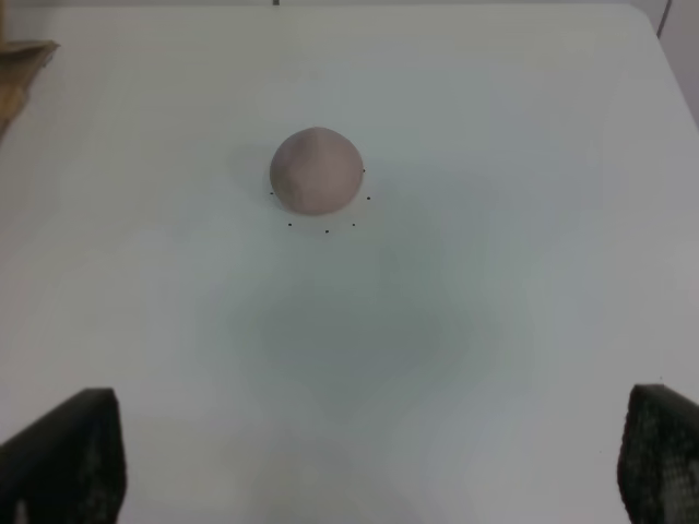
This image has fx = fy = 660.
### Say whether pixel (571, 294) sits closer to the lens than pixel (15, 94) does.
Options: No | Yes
Yes

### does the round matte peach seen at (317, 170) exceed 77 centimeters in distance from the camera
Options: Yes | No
No

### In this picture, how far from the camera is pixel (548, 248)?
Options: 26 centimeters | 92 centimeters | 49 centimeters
49 centimeters

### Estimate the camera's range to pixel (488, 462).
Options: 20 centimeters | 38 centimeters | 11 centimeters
38 centimeters

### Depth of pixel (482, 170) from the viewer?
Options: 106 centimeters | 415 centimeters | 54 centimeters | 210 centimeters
54 centimeters

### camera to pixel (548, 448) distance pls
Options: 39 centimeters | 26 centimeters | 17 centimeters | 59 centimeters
39 centimeters

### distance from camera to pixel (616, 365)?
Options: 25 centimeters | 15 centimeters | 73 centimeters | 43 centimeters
43 centimeters

